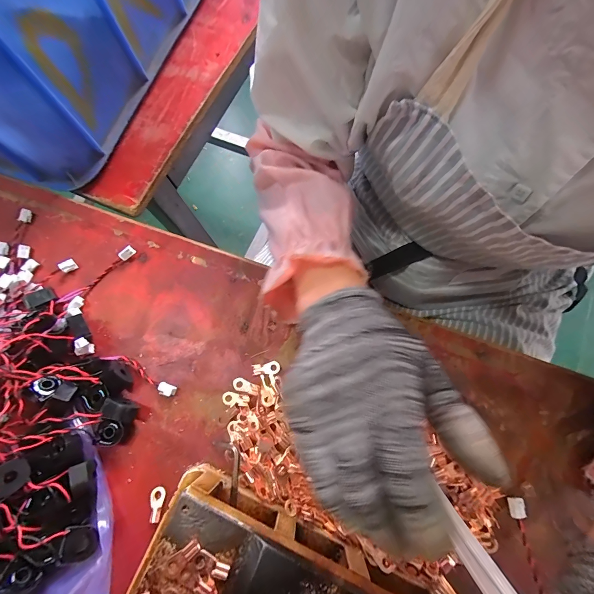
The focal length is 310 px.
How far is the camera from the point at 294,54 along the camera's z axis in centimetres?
20.2

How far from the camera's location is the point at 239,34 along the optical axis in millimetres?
416

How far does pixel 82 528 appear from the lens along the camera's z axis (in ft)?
0.81

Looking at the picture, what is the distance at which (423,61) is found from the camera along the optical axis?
16.9 centimetres

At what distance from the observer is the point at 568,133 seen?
171 millimetres

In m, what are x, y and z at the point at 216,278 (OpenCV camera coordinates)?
(-0.084, -0.019, 0.324)

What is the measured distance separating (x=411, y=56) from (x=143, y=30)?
0.37 meters

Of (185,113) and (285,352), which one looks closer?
(285,352)

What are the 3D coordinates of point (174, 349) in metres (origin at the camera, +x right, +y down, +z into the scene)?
(-0.120, 0.051, 0.306)

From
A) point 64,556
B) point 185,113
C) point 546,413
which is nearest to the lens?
point 64,556

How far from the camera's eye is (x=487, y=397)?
278 millimetres

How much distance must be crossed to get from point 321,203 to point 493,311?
0.30m

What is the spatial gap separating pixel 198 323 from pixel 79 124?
0.856ft

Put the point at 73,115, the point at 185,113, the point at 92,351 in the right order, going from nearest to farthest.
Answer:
the point at 92,351
the point at 73,115
the point at 185,113

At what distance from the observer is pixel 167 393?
28.7 cm

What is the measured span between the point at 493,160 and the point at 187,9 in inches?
17.62

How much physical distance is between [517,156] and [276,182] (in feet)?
0.60

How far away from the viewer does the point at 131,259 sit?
12.93 inches

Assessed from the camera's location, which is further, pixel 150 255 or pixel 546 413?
pixel 150 255

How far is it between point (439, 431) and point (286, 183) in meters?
0.23

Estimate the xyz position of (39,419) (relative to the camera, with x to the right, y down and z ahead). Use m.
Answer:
(-0.220, 0.104, 0.266)

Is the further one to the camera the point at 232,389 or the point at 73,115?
the point at 73,115

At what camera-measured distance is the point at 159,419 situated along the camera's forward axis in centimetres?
28.9
